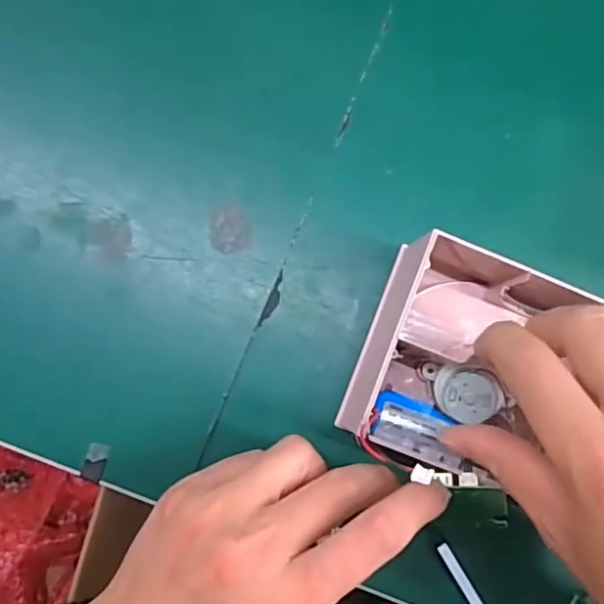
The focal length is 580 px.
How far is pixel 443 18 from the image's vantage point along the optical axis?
0.33 meters

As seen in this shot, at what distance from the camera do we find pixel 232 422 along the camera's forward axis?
296mm

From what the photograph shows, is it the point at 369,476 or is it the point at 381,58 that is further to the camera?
the point at 381,58

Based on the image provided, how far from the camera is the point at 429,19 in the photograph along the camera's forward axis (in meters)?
0.33

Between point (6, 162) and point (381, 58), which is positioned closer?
point (6, 162)

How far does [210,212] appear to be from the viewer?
30.5 cm

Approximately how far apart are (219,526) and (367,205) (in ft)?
0.59

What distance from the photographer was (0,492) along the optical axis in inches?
33.62

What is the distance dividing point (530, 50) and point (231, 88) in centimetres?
16.7

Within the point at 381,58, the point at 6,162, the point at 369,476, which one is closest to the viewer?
the point at 369,476

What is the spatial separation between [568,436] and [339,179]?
180 mm

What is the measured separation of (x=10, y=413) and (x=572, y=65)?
34.8 centimetres

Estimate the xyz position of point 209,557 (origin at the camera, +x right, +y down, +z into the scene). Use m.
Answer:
(-0.034, 0.094, 0.213)

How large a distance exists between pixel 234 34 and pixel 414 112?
109mm

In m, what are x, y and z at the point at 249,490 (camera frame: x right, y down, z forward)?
(-0.021, 0.074, 0.227)

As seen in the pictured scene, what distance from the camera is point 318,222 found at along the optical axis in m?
0.31

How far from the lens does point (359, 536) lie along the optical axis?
211 mm

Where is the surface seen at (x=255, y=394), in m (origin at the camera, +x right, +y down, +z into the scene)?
(-0.024, 0.048, 0.300)

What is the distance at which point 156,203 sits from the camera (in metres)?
0.30

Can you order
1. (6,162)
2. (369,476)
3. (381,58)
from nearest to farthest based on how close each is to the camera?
(369,476) < (6,162) < (381,58)

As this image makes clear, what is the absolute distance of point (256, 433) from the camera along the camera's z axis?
29.8 cm

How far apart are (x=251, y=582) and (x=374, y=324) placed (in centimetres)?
14.6
